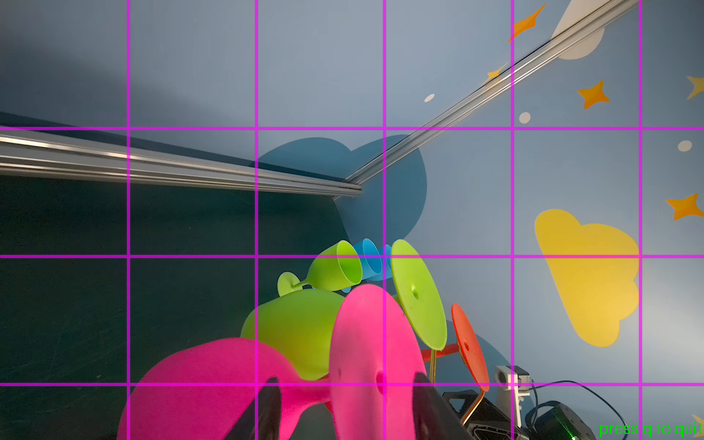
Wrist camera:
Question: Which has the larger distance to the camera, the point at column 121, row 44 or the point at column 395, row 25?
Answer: point at column 395, row 25

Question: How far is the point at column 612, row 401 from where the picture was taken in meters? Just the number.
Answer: 0.646

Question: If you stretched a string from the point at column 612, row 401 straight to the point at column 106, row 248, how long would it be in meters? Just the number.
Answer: 1.122

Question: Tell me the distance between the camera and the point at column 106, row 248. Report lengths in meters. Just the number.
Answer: 0.315

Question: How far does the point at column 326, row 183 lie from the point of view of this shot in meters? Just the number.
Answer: 0.693

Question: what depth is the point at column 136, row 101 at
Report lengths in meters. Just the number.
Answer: 0.268

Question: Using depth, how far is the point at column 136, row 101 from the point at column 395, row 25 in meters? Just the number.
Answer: 0.323

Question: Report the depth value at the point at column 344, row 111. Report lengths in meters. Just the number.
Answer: 0.472

